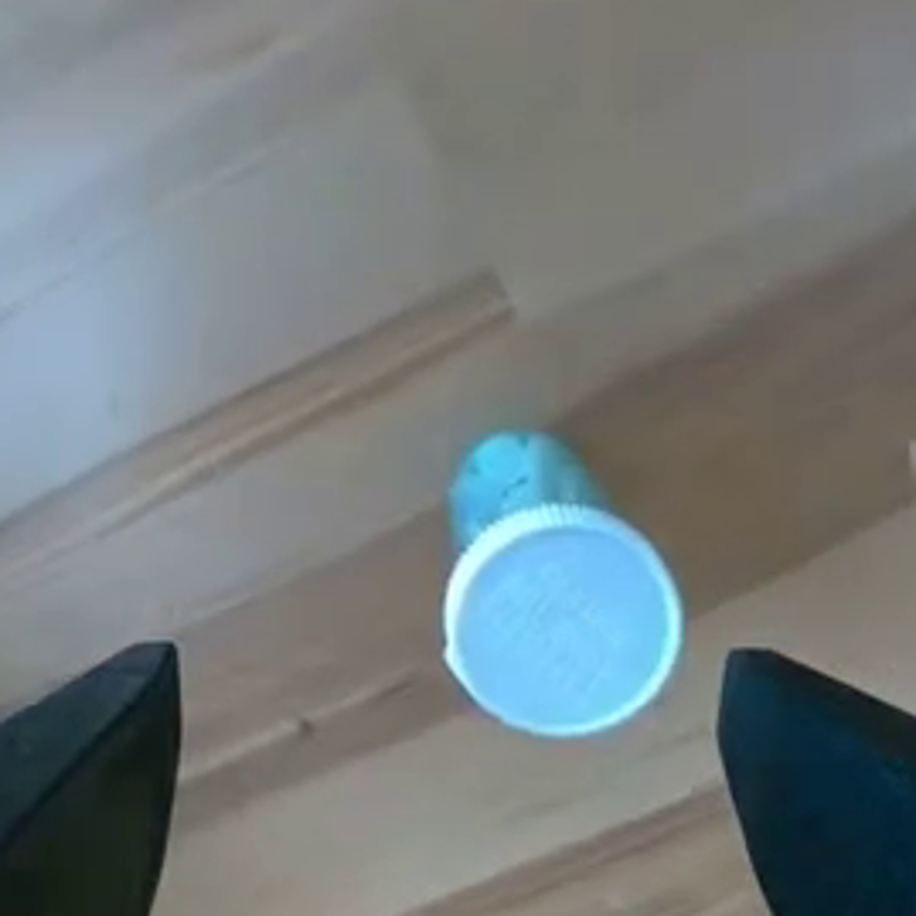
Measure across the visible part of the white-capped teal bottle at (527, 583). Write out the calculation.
Actual span ≈ 2.5 cm
Opposite edges: (447, 583), (675, 583)
Apparent span = 675 - 447 = 228 px
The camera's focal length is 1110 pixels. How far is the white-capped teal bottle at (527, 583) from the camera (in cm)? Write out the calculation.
Distance = focal length × actual span / apparent span = 1110 × 2.5 / 228 = 12.2 cm
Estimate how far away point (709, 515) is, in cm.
18.2
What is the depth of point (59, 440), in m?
0.183
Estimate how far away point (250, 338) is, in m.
0.177
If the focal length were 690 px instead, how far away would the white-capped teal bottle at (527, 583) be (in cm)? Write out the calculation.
Distance = focal length × actual span / apparent span = 690 × 2.5 / 228 = 7.6 cm
